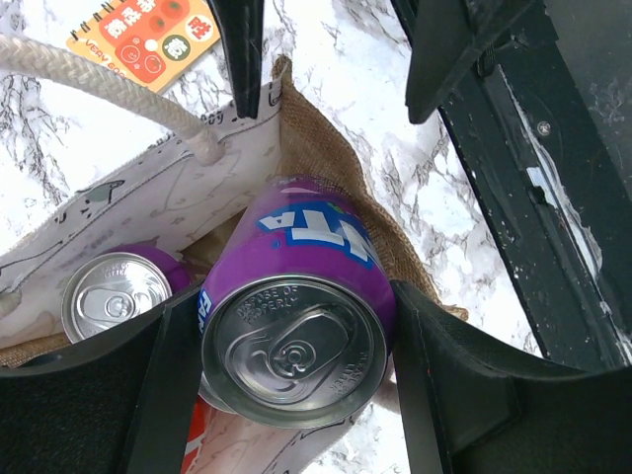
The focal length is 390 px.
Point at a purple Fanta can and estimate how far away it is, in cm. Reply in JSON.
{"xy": [297, 297], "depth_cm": 10.5}
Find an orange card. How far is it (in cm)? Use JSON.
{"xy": [143, 34], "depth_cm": 31.1}
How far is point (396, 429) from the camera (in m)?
0.304
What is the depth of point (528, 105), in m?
0.335
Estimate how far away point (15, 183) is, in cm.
30.3
